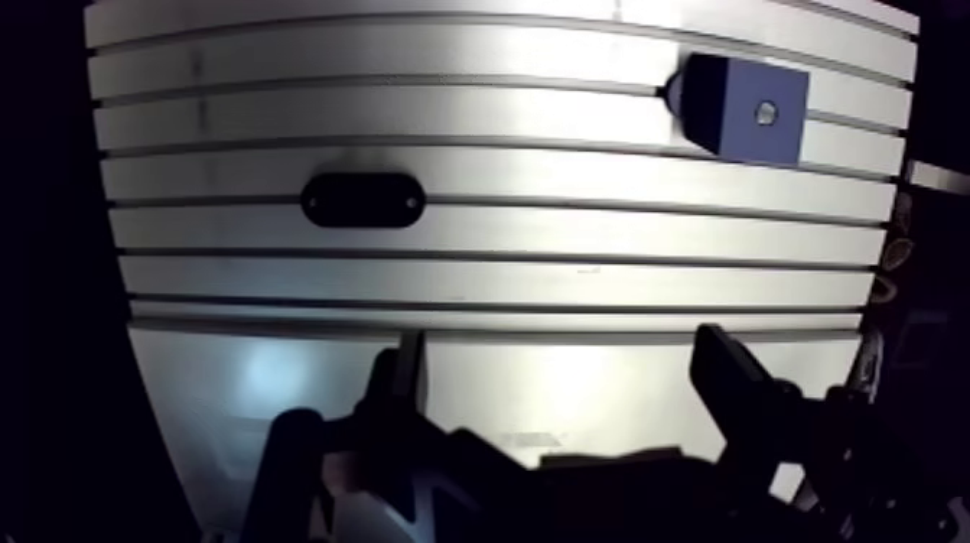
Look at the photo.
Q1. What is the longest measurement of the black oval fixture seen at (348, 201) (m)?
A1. 0.104 m.

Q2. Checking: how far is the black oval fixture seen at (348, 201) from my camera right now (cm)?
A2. 43.6 cm.

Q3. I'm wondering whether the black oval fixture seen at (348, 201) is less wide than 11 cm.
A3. Yes.

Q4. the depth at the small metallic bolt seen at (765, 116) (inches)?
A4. 14.0 in.

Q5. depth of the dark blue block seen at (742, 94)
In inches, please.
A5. 13.7 in.

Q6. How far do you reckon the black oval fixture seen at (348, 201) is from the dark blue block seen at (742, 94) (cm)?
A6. 31.4 cm.

